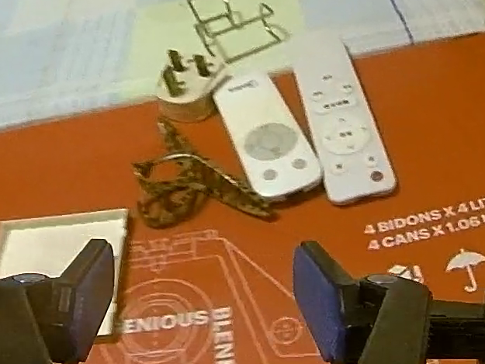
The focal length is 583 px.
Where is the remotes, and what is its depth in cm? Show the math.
Pixel: (270, 135)
Edges: (234, 147), (296, 121)
Apparent span = √((296 - 234)² + (147 - 121)²) = 67 px
Real span ≈ 4.2 cm
Depth = focal length × real span / apparent span = 583 × 4.2 / 67 = 36.5 cm
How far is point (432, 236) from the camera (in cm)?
29.0
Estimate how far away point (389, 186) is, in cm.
31.2
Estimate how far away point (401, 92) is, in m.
0.376
